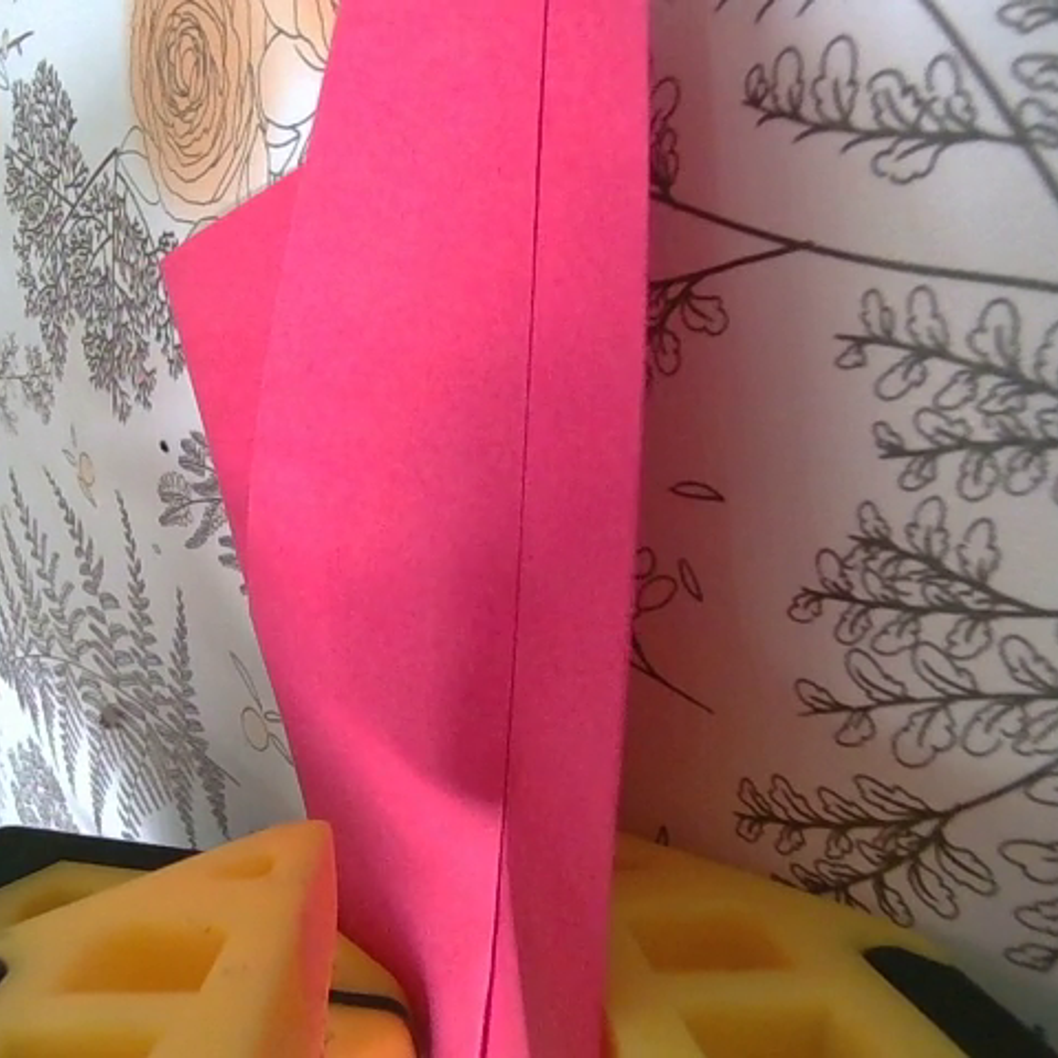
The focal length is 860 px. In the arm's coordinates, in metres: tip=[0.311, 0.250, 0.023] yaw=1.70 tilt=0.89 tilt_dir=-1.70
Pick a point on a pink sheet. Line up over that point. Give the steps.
Pink sheet: at (419, 395)
Where the gripper would land: (486, 826)
Error right in the image ≈ -0.008 m
Error up in the image ≈ 0.049 m
Image right, in the arm's axes = (cos(yaw), sin(yaw)) = (cos(1.70), sin(1.70)) = (-0.129, 0.992)
Image up, in the arm's axes = (-sin(yaw), cos(yaw)) = (-0.992, -0.129)
Move = error right * image right + error up * image up = -0.008 * (-0.129, 0.992) + 0.049 * (-0.992, -0.129) = (-0.048, -0.014) m
Target = tip + move = (0.311, 0.250) + (-0.048, -0.014) = (0.263, 0.236) m
Length of the move = sqrt((-0.048)^2 + (-0.014)^2) = 0.050 m
Lined up before the move (within 0.02 m)? 0.050 >= 0.02, so no
